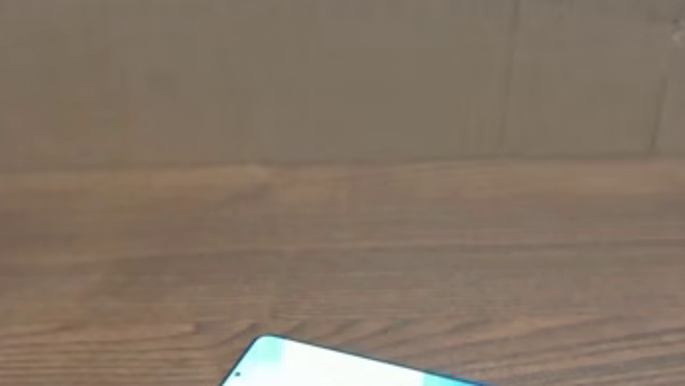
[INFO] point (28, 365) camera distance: 36.2 cm
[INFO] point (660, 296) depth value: 41.6 cm
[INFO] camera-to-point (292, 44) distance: 58.5 cm
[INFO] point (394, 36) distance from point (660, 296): 31.0 cm
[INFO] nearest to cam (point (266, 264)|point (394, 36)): point (266, 264)
